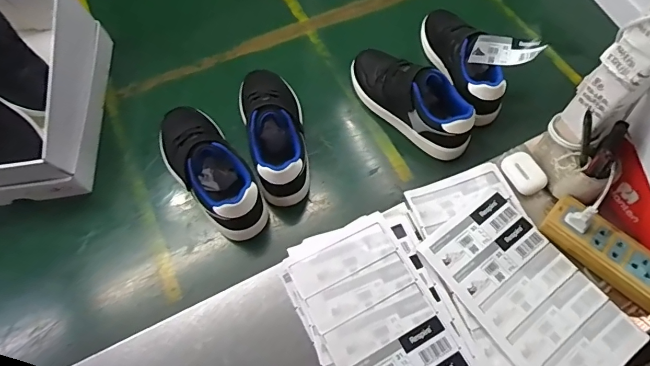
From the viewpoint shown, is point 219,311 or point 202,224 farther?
point 202,224

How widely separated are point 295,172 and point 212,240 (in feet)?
0.488

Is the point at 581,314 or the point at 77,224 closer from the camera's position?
the point at 581,314

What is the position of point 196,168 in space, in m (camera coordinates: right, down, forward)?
(-0.160, -0.020, 0.526)

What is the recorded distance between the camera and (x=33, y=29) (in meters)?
0.659

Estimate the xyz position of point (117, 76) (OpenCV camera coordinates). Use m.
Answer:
(-0.351, -0.183, 0.711)

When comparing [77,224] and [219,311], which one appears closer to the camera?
[219,311]

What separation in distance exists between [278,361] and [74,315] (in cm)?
25.7

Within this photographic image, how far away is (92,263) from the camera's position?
0.559 metres

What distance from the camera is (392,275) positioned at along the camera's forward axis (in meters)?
0.504

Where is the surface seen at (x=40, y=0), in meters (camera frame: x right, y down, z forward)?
(-0.422, -0.273, 0.622)

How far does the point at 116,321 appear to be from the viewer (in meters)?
0.517

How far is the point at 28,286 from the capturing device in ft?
1.795

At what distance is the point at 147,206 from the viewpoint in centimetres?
59.5

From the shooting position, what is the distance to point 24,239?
581mm

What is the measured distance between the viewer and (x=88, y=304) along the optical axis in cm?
52.8

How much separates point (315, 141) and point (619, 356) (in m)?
0.463

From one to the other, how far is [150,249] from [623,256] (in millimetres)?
589

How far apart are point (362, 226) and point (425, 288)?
10.5 centimetres

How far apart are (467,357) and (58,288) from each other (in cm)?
50.0

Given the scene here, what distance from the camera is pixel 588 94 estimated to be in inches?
17.44
